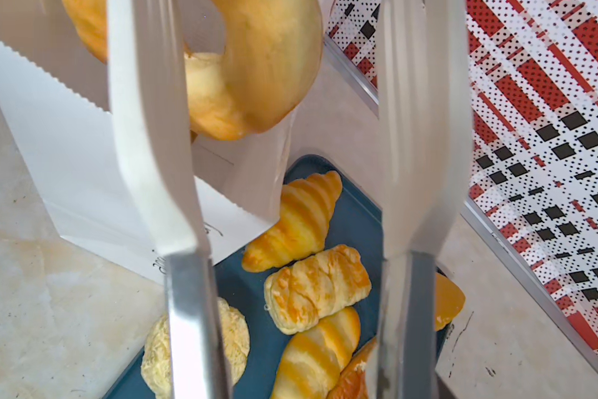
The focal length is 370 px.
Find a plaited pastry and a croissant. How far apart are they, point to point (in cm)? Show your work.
Plaited pastry: at (317, 287), depth ≈ 36.6 cm
Croissant: at (296, 221), depth ≈ 38.2 cm
Difference in the image plane ≈ 6.2 cm
Depth difference = 38.2 − 36.6 = 1.6 cm
Total distance = √(difference in the image plane² + depth difference²) = √(6.2² + 1.6²) = 6.4 cm
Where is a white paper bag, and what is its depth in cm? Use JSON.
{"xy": [55, 105], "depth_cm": 13.6}
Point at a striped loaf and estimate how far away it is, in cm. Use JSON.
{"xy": [311, 372], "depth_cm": 34.7}
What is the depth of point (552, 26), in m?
0.402
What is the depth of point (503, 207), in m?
0.587
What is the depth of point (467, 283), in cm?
51.3
